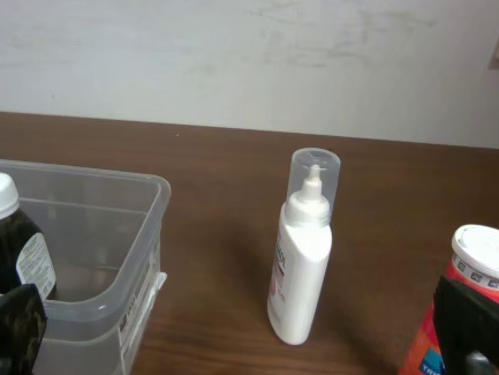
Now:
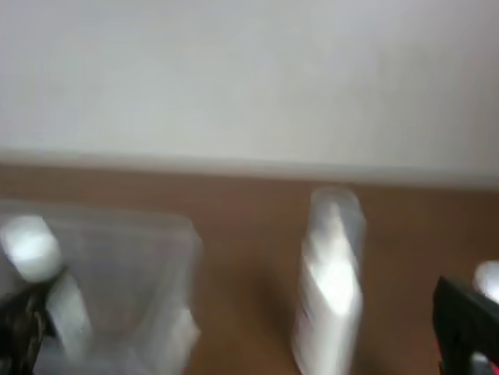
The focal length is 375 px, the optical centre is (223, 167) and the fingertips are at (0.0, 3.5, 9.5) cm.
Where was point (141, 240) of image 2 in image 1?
[111, 194]
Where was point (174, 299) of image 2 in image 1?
[146, 256]
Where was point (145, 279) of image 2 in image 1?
[117, 236]
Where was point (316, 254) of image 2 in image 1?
[292, 210]
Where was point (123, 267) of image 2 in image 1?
[94, 221]
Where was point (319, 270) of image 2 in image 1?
[294, 224]
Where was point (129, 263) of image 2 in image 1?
[99, 219]
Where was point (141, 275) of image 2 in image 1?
[112, 231]
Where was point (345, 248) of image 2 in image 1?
[322, 203]
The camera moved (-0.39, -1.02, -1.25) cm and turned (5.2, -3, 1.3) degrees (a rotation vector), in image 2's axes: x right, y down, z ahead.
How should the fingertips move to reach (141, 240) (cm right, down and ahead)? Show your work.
Same point in image 1: (111, 194)
Lens distortion: small
Without the rotation = (111, 194) rotated by (-5.2, 3, -1.3) degrees = (132, 230)
Parallax in y = 230 − 240 = -10 px
Pixels from centre = 230 − 167 = 63 px
Depth = (focal length × move down − pixels from centre × move ahead) ÷ parallax = (375 × (-1.02) − 63 × (-1.25)) ÷ (-10) = (-382.5 − (-78.75)) ÷ (-10) = -303.75 ÷ (-10) = 30.4 cm
Right of the camera = (x − centre x) × depth ÷ focal length = (141 − 223) × 30.4 ÷ 375 = -6.6 cm
Down from the camera = (y − centre y) × depth ÷ focal length = (240 − 167) × 30.4 ÷ 375 = 5.9 cm
From the fingertips = (right, down, depth) − fingertips = (-6.6, 5.9, 30.4) − (0.0, 3.5, 9.5) = (-6.6, 2.4, 20.9) cm
Between the fingers? no
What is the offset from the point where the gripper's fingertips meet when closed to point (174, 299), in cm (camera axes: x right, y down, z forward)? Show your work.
Same point in image 1: (146, 256)
Lens distortion: small
Without the rotation = (146, 256) rotated by (-5.2, 3, -1.3) degrees = (167, 293)
Parallax in x = 167 − 174 = -7 px, too small to triangulate
Depth ≈ 24.4 cm
Right of the camera = (x − centre x) × depth ÷ focal length = (174 − 223) × 24.4 ÷ 375 = -3.2 cm
Down from the camera = (y − centre y) × depth ÷ focal length = (299 − 167) × 24.4 ÷ 375 = 8.6 cm
From the fingertips = (right, down, depth) − fingertips = (-3.2, 8.6, 24.4) − (0.0, 3.5, 9.5) = (-3.2, 5.1, 14.9) cm
Between the fingers? no
